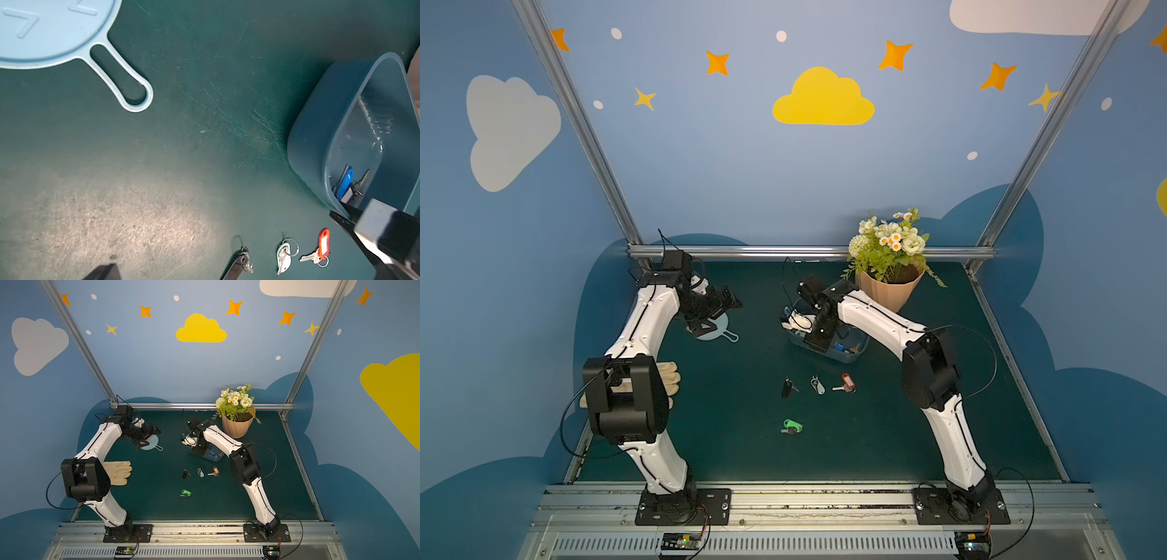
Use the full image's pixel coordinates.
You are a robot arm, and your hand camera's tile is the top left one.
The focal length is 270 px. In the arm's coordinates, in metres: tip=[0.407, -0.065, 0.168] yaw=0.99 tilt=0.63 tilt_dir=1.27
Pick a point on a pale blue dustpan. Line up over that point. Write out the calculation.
Pale blue dustpan: at (13, 2)
Spot straight below the gripper: (137, 130)
Gap right in the image ~ -0.058 m
Gap up in the image ~ 0.088 m
Image right, in the arm's axes = (cos(yaw), sin(yaw)) = (cos(0.99), sin(0.99)) = (0.549, 0.836)
Image up, in the arm's axes = (-sin(yaw), cos(yaw)) = (-0.836, 0.549)
Move = gap right * image right + gap up * image up = -0.058 * (0.549, 0.836) + 0.088 * (-0.836, 0.549) = (-0.105, 0.000) m
Target = tip + move = (0.407, -0.065) + (-0.105, 0.000) = (0.302, -0.065) m
Length of the move = sqrt((-0.105)**2 + 0.000**2) = 0.105 m
Lined up to begin with (within 0.02 m)? 0.105 >= 0.02, so no
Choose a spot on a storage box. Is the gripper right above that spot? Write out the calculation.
Storage box: at (309, 127)
Spot straight below the gripper: (137, 130)
Gap right in the image ~ 0.160 m
Gap up in the image ~ -0.023 m
Image right, in the arm's axes = (cos(yaw), sin(yaw)) = (cos(0.99), sin(0.99)) = (0.549, 0.836)
Image up, in the arm's axes = (-sin(yaw), cos(yaw)) = (-0.836, 0.549)
Move = gap right * image right + gap up * image up = 0.160 * (0.549, 0.836) + (-0.023) * (-0.836, 0.549) = (0.107, 0.121) m
Target = tip + move = (0.407, -0.065) + (0.107, 0.121) = (0.514, 0.056) m
Length of the move = sqrt(0.107**2 + 0.121**2) = 0.162 m
Lined up (within 0.02 m)? 0.162 >= 0.02, so no
